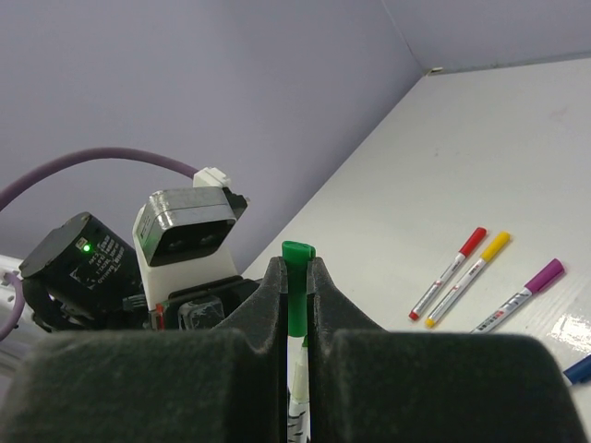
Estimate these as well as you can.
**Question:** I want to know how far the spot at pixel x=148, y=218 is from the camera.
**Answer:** 18.3 centimeters

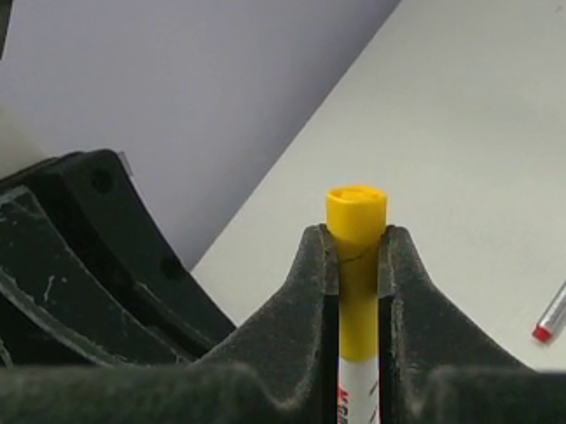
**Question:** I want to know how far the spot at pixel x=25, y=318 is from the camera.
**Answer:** 18.2 centimeters

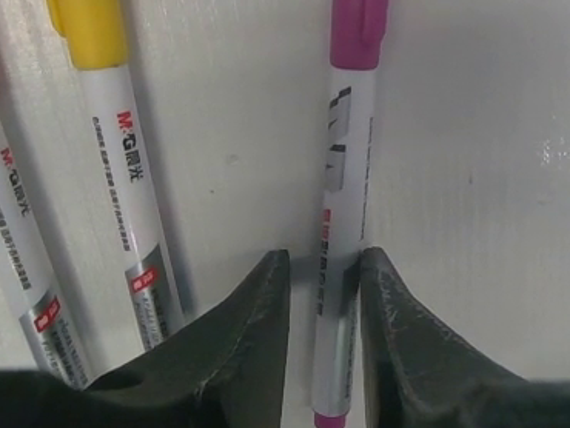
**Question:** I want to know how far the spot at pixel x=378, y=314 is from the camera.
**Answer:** 10.1 centimeters

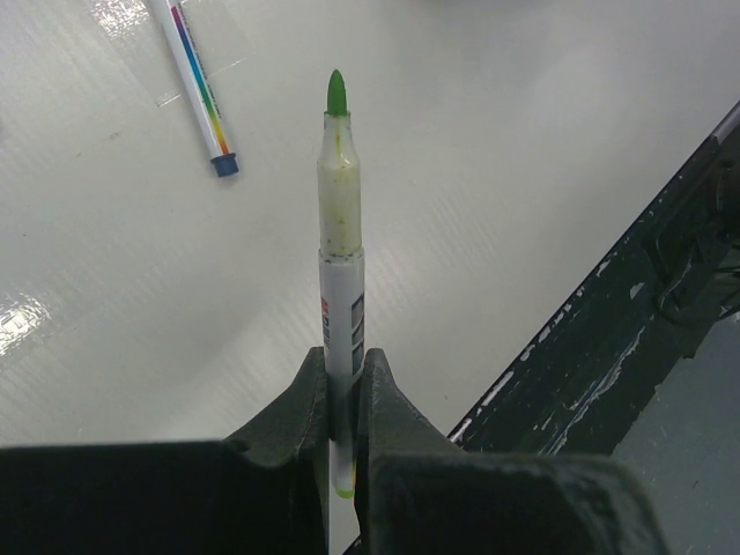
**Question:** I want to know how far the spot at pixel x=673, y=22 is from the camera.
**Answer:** 33.4 centimeters

